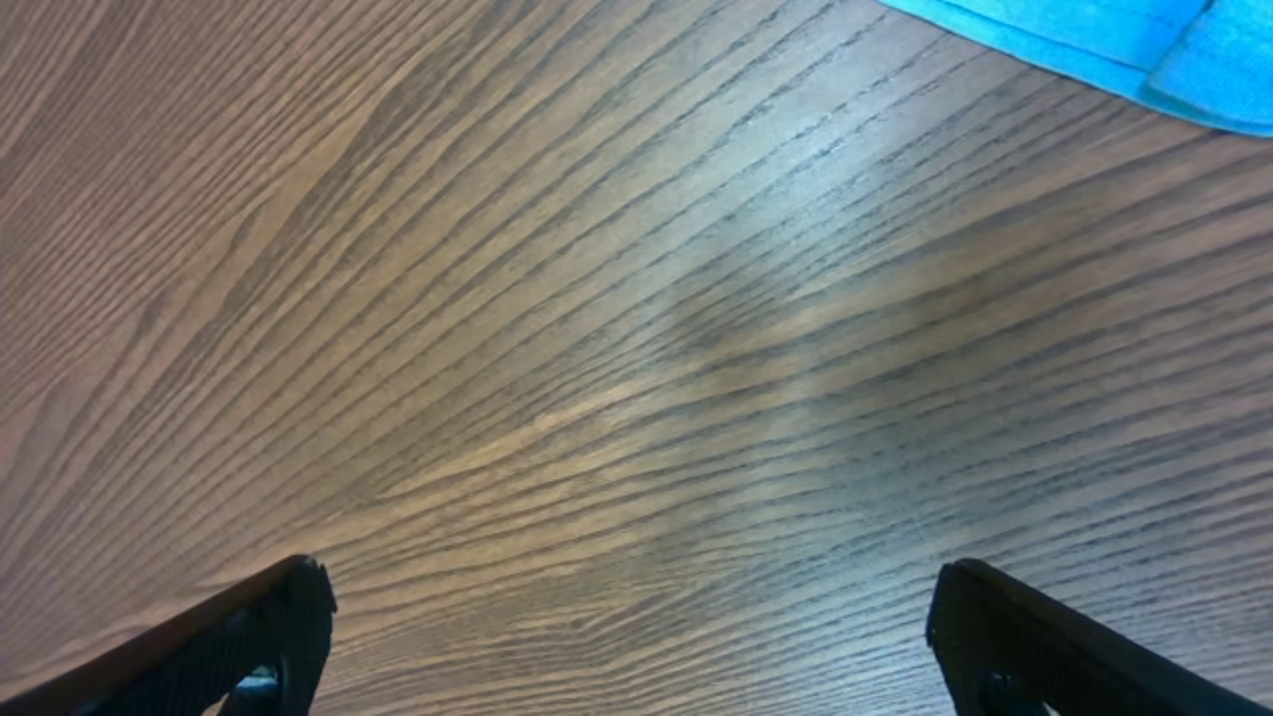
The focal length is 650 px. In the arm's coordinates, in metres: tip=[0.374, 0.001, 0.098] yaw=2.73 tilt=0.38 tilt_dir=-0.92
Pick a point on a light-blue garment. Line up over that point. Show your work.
Light-blue garment: at (1178, 52)
Spot straight below the gripper: (750, 389)
Offset right in the image ~ 0.086 m
Offset up in the image ~ 0.086 m
Image right, in the arm's axes = (cos(yaw), sin(yaw)) = (cos(2.73), sin(2.73)) = (-0.916, 0.400)
Image up, in the arm's axes = (-sin(yaw), cos(yaw)) = (-0.400, -0.916)
Move = offset right * image right + offset up * image up = 0.086 * (-0.916, 0.400) + 0.086 * (-0.400, -0.916) = (-0.113, -0.044) m
Target = tip + move = (0.374, 0.001) + (-0.113, -0.044) = (0.261, -0.043) m
Distance to move = sqrt((-0.113)**2 + (-0.044)**2) = 0.121 m
Lined up already (within 0.02 m)? 0.121 >= 0.02, so no
